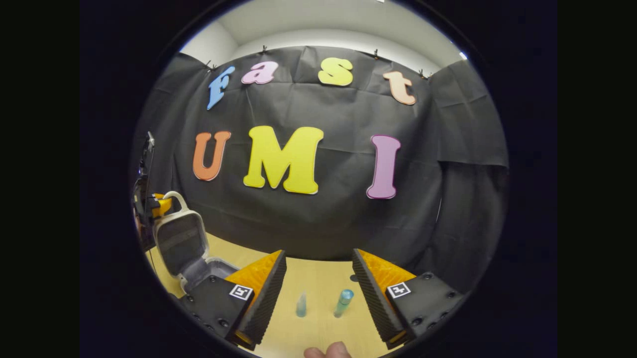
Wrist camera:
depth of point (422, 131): 72 centimetres.
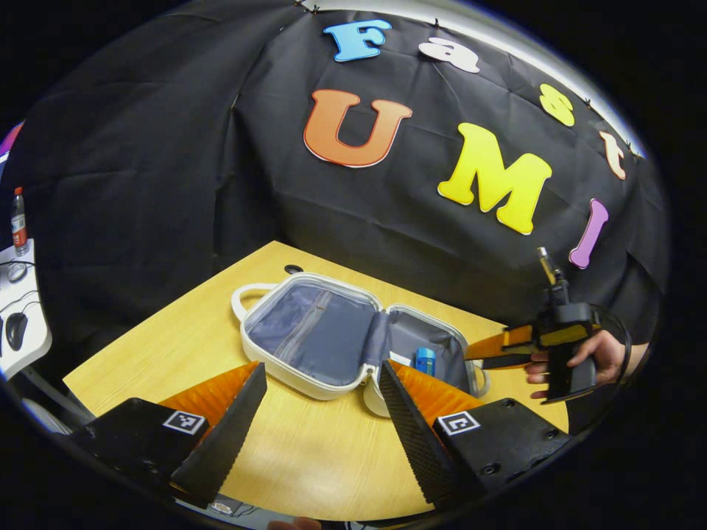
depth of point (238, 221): 68 centimetres.
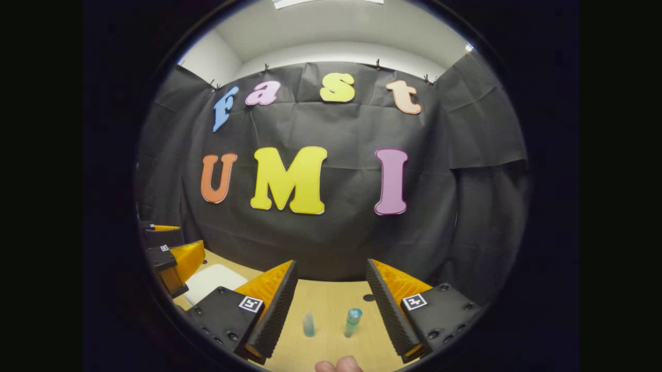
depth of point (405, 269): 76 centimetres.
